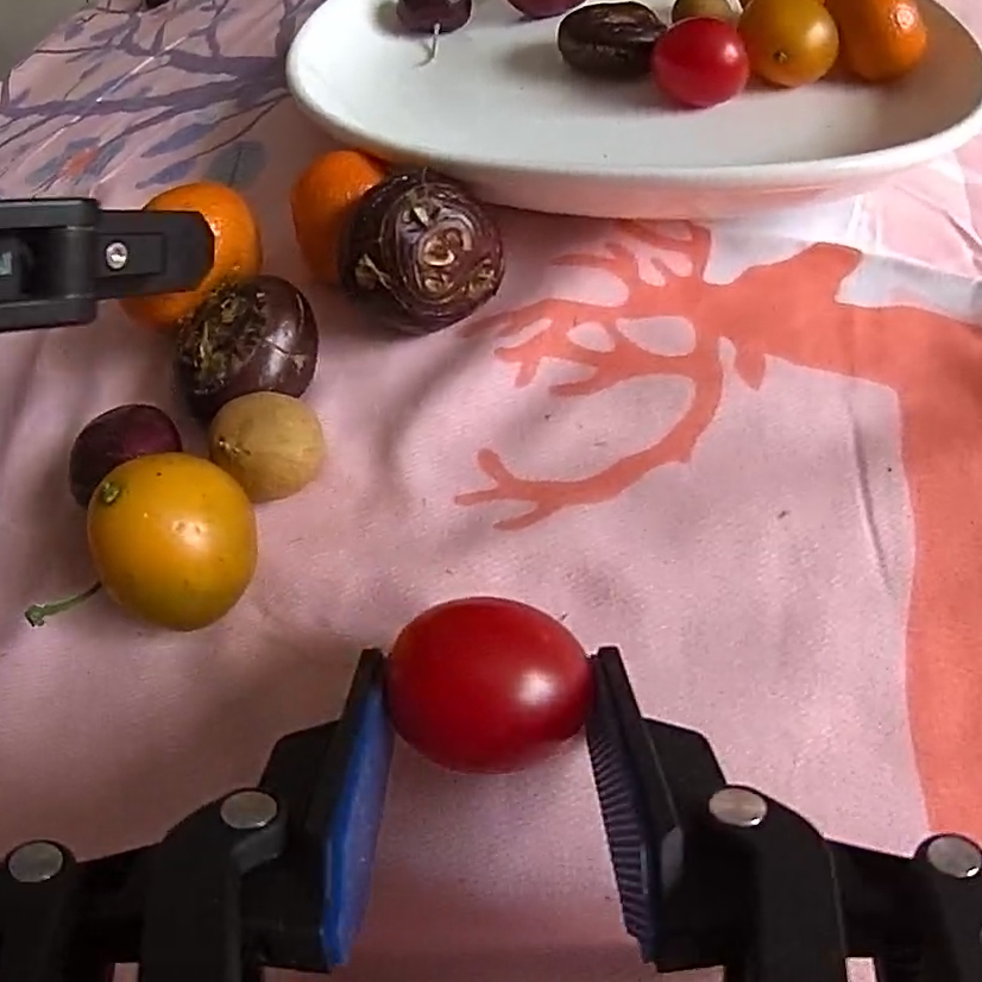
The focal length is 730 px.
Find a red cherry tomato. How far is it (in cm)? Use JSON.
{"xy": [489, 686], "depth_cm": 10.4}
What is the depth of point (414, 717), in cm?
10.7
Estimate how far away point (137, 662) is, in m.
0.145
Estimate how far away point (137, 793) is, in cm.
12.8
